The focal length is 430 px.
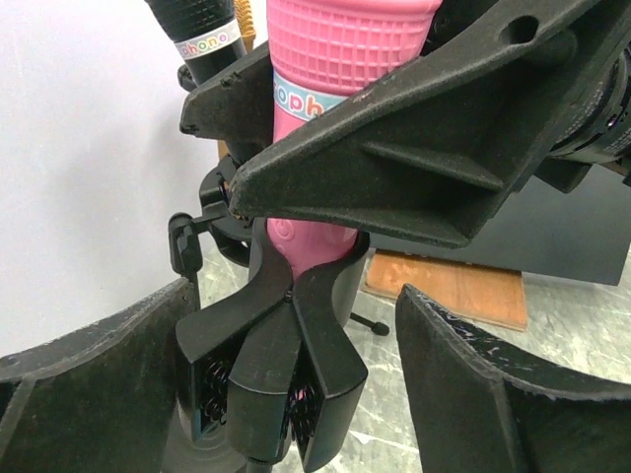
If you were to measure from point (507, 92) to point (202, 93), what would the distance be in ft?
0.299

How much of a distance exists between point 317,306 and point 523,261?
571 mm

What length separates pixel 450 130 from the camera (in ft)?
0.405

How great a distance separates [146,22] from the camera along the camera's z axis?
43.2cm

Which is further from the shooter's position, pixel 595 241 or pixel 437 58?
pixel 595 241

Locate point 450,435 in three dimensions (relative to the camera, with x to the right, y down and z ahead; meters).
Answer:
(0.029, 0.042, 0.090)

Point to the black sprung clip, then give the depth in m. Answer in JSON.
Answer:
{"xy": [275, 366], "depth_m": 0.112}

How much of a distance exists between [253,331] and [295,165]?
49 millimetres

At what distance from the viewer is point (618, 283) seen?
0.600 metres

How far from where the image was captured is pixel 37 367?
7.2 centimetres

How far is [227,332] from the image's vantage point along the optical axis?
0.118m

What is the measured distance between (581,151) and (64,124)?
38.1 cm

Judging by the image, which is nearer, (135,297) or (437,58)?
(437,58)

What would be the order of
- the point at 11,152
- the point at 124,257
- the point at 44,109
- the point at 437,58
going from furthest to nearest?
the point at 124,257
the point at 44,109
the point at 11,152
the point at 437,58

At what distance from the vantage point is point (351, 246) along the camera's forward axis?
15.3 centimetres

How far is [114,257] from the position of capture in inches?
17.97

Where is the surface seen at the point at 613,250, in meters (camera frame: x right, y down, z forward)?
(0.417, 0.020, 0.591)

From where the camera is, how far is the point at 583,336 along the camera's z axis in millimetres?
562
